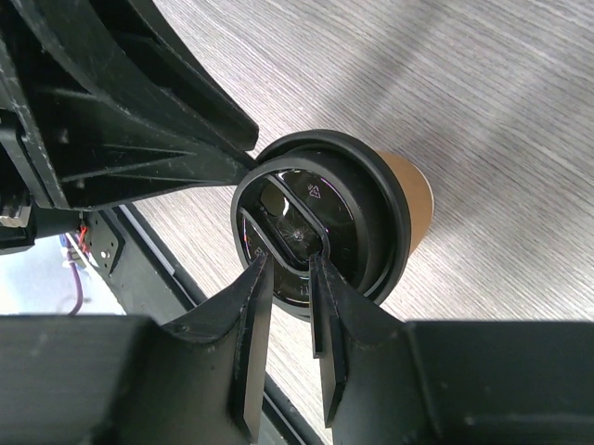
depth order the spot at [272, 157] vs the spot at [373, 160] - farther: the spot at [272, 157]
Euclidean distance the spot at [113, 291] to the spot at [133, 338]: 50.5 cm
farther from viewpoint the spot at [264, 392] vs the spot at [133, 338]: the spot at [264, 392]
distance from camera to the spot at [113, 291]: 47.8 cm
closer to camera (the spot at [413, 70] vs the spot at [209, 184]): the spot at [209, 184]
